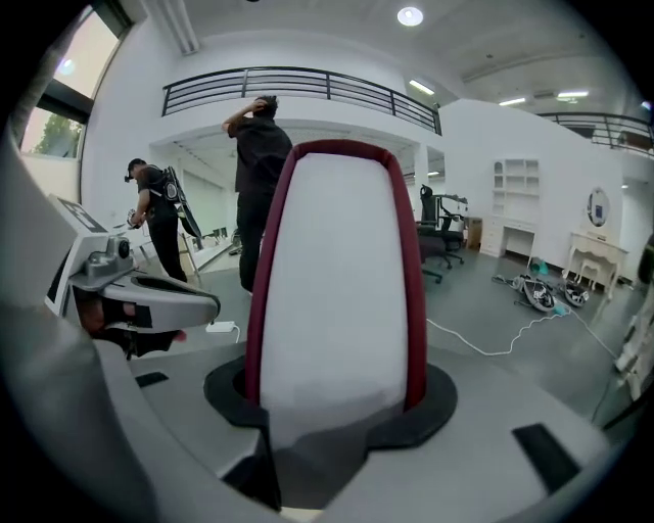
Estimate the distance between the camera and pixel [201, 339]. (in m) Reply in plain English.
Roughly 0.82 m.

Pixel [346, 122] vs pixel [434, 290]: how much deeper into the scene is the first in m? Reply in plain English.
Close to 0.80 m.

How far is pixel [378, 144] from me, looking through this camera in m? Reply in plain English.
I'd estimate 3.37 m.

Which one is closer to the lens, pixel [422, 137] or pixel [433, 162], in this image? Reply in plain English.
pixel [422, 137]

distance camera pixel [205, 146]
(in m) Reply in plain English.
Around 2.37 m.

I'd like to know the distance between pixel [422, 137] and pixel [346, 122]. (in m) Reply in plain English.
About 1.85 m apart.

Work out how far pixel [201, 339] is from pixel [205, 146]. (in m) Reply in plain English.
Roughly 3.88 m.

